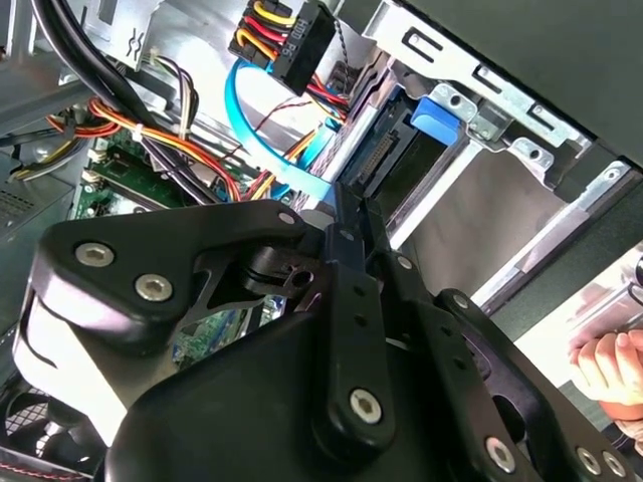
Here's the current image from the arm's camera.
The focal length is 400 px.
The range from the camera to pixel (269, 119) is thirty centimetres.
The direct distance between pixel (490, 409) and pixel (325, 430) works out to three centimetres.
Along the camera's viewing axis, pixel (490, 409) is seven centimetres out.
